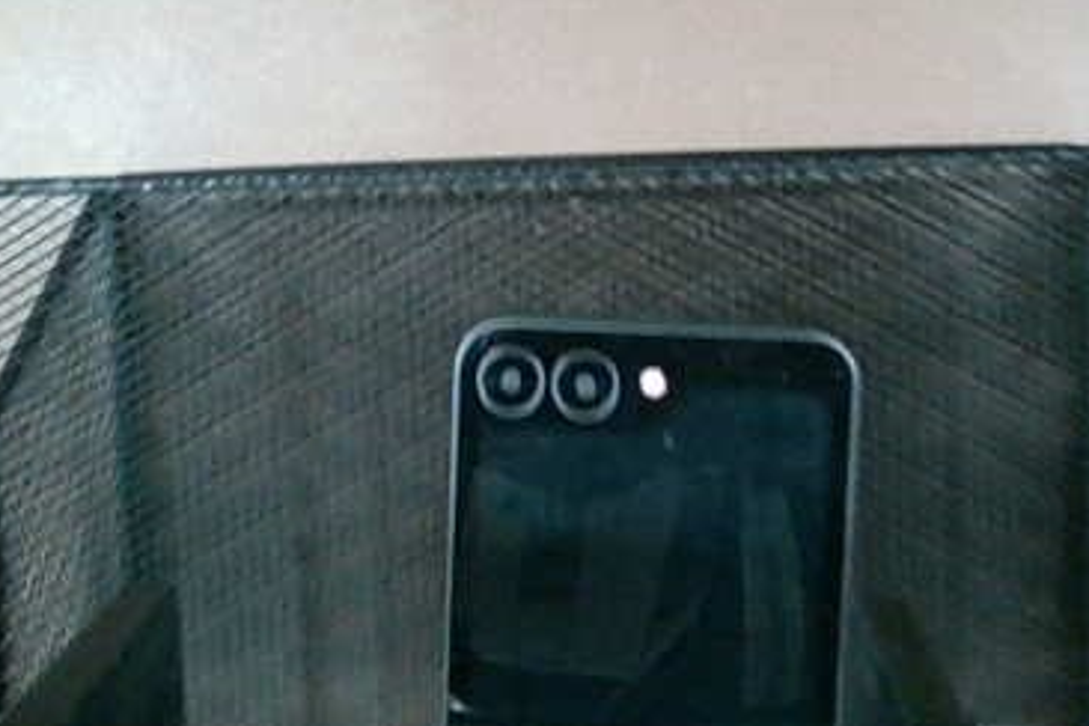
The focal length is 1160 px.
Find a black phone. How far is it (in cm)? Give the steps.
Location: (647, 554)
Edge pixels: (449, 543), (847, 556)
Span in the image = sqrt((847 - 449)^2 + (556 - 543)^2) = 398 px
Physical span: about 7.1 cm
Distance = focal length * physical span / span in the image = 1160 * 7.1 / 398 = 20.7 cm
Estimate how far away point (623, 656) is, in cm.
20.5
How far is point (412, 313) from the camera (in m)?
0.284
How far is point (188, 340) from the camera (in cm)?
28.6
